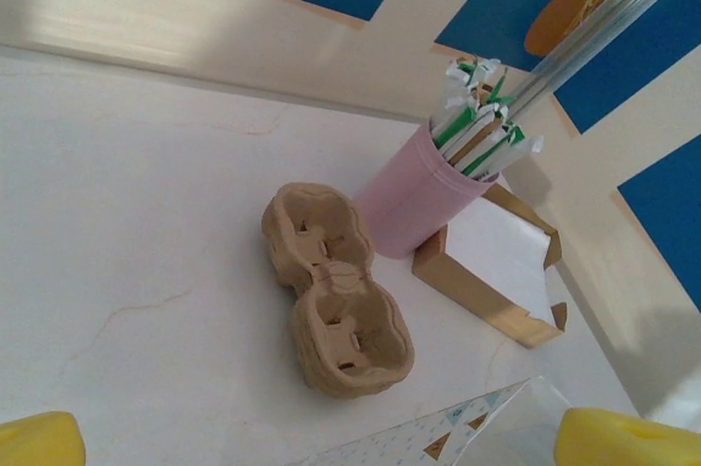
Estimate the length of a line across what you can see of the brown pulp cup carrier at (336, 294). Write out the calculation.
Physical span: about 21.6 cm
Edge pixels: (299, 183), (369, 393)
Span in pixels = sqrt((369 - 299)^2 + (393 - 183)^2) = 221 px
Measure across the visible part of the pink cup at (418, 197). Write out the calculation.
Physical span: about 9.6 cm
Edge pixels: (384, 167), (446, 223)
Span in pixels = sqrt((446 - 384)^2 + (223 - 167)^2) = 84 px
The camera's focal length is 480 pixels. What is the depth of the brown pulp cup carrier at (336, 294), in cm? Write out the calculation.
Distance from the camera = focal length * physical span / span in pixels = 480 * 21.6 / 221 = 46.9 cm
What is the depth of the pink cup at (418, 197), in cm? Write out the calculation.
Distance from the camera = focal length * physical span / span in pixels = 480 * 9.6 / 84 = 54.9 cm
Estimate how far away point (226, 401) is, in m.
0.42
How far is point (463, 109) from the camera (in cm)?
44.8
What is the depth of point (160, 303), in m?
0.43
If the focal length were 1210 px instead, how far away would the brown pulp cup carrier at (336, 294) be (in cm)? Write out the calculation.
Distance from the camera = focal length * physical span / span in pixels = 1210 * 21.6 / 221 = 118.3 cm
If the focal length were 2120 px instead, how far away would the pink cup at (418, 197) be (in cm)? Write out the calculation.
Distance from the camera = focal length * physical span / span in pixels = 2120 * 9.6 / 84 = 242.3 cm
